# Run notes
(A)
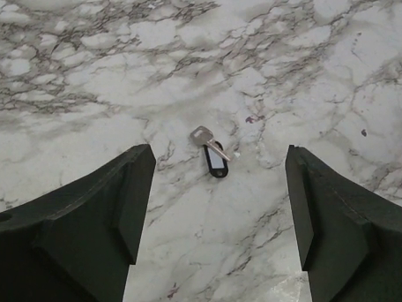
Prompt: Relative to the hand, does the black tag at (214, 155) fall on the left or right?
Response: Left

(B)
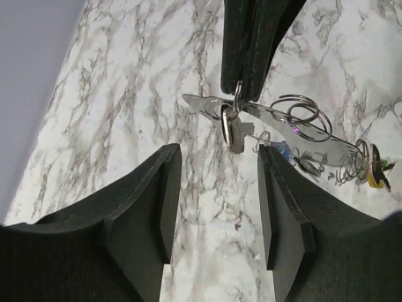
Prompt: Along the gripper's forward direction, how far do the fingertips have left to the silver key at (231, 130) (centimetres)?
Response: 1.9 centimetres

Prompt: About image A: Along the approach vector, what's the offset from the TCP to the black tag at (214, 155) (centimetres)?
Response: 12.5 centimetres

